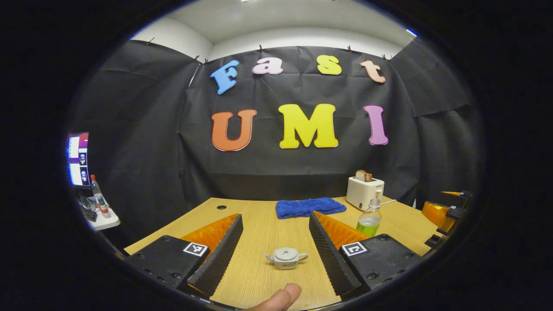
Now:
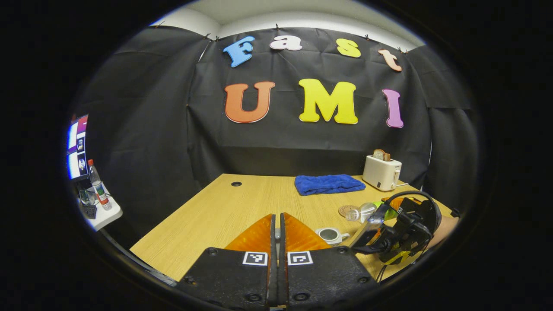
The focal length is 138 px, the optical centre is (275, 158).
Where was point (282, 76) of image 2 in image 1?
[263, 102]
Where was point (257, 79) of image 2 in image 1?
[241, 107]
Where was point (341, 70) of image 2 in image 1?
[320, 91]
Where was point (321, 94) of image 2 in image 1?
[300, 119]
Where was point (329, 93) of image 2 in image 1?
[308, 118]
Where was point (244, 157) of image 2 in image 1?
[230, 182]
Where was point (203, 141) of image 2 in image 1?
[193, 166]
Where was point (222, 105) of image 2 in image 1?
[209, 134]
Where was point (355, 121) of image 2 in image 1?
[335, 143]
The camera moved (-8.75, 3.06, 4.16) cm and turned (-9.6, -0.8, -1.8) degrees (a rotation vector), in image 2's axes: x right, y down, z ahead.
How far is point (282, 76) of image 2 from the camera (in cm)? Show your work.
Match in image 1: (263, 102)
Lens distortion: too large to triangulate
Depth ≈ 65.3 cm
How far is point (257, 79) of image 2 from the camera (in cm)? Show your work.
Match in image 1: (241, 107)
Lens distortion: too large to triangulate
Depth ≈ 67.2 cm
